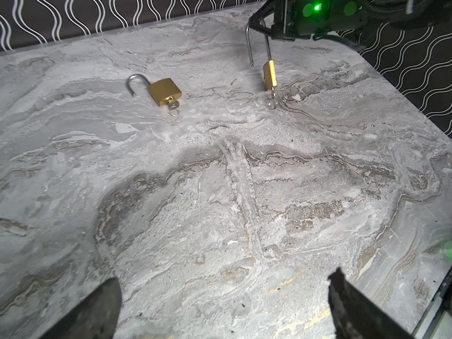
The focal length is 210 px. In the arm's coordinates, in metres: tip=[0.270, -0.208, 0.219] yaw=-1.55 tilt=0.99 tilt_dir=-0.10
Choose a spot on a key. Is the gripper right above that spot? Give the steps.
Key: at (271, 97)
Spot straight below the gripper: (196, 295)
Gap right in the picture ≈ 0.140 m
Gap up in the picture ≈ 0.346 m
Picture right, in the arm's axes = (cos(yaw), sin(yaw)) = (cos(-1.55), sin(-1.55)) = (0.021, -1.000)
Picture up, in the arm's axes = (-sin(yaw), cos(yaw)) = (1.000, 0.021)
Move = gap right · picture right + gap up · picture up = 0.140 · (0.021, -1.000) + 0.346 · (1.000, 0.021) = (0.349, -0.133) m
Target = tip + move = (0.270, -0.208) + (0.349, -0.133) = (0.619, -0.341) m
Length of the move = √(0.349² + (-0.133)²) = 0.373 m
Lined up (within 0.02 m)? 0.373 ≥ 0.02, so no
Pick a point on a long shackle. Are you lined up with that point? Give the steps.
Long shackle: at (270, 74)
Spot straight below the gripper: (196, 295)
Gap right in the picture ≈ 0.121 m
Gap up in the picture ≈ 0.359 m
Picture right, in the arm's axes = (cos(yaw), sin(yaw)) = (cos(-1.55), sin(-1.55)) = (0.021, -1.000)
Picture up, in the arm's axes = (-sin(yaw), cos(yaw)) = (1.000, 0.021)
Move = gap right · picture right + gap up · picture up = 0.121 · (0.021, -1.000) + 0.359 · (1.000, 0.021) = (0.362, -0.113) m
Target = tip + move = (0.270, -0.208) + (0.362, -0.113) = (0.632, -0.321) m
Length of the move = √(0.362² + (-0.113)²) = 0.379 m
Lined up (within 0.02 m)? 0.379 ≥ 0.02, so no
